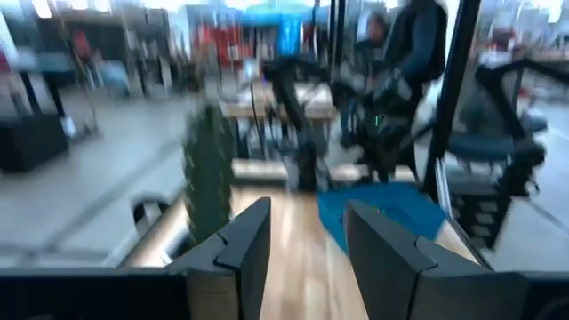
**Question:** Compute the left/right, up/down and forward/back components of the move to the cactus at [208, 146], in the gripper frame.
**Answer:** 0.104 m to the left; 0.044 m down; 0.234 m forward.

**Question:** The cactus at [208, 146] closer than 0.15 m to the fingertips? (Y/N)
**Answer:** N.

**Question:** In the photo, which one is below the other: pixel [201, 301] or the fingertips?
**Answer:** Pixel [201, 301].

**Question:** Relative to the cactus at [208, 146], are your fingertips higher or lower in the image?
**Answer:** Lower.

